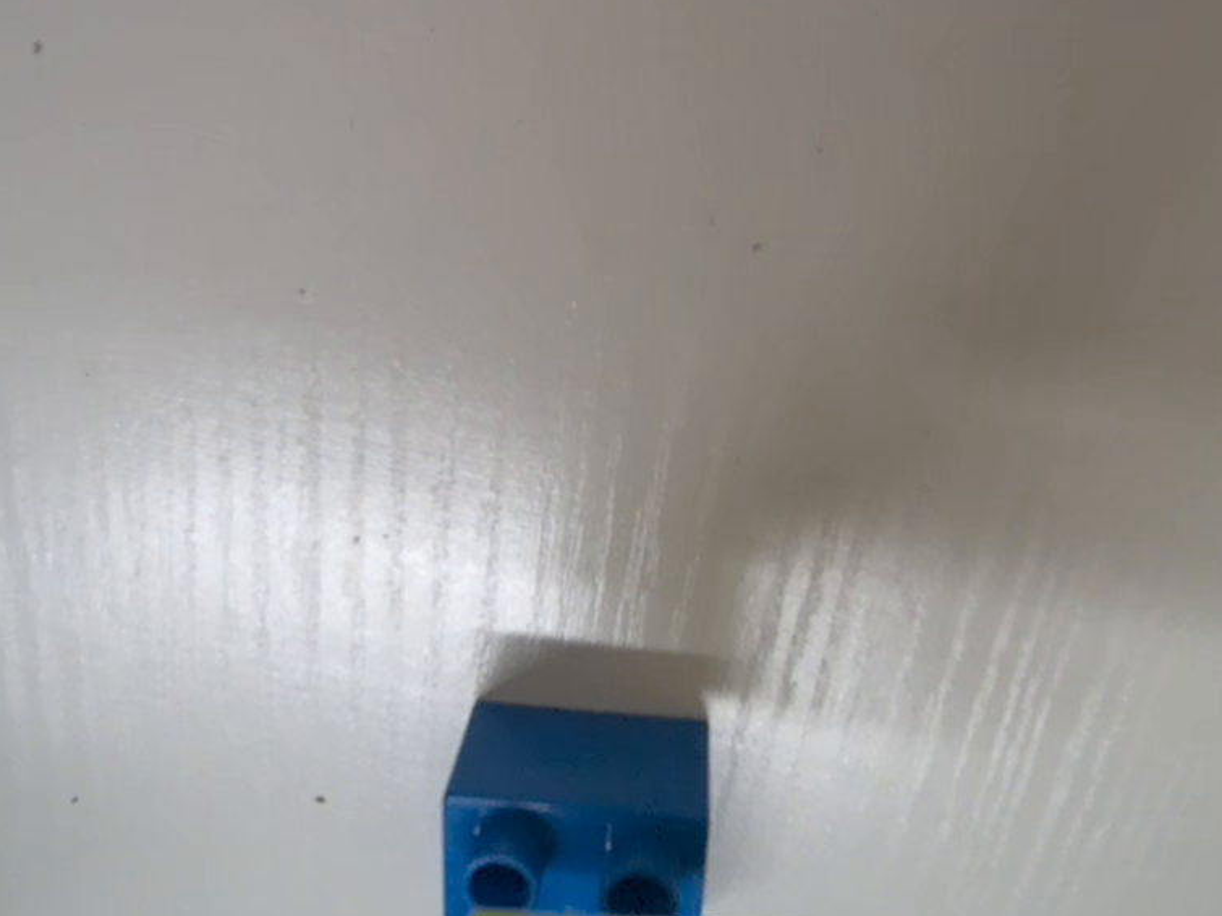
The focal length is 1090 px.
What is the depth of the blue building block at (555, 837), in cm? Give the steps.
True size: about 3.2 cm
Edges: (445, 837), (706, 837)
Size in pixels = 706 - 445 = 261 px
Distance = focal length * true size / size in pixels = 1090 * 3.2 / 261 = 13.4 cm
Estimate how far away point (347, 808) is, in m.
0.15
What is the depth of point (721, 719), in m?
0.15
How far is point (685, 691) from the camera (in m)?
0.15
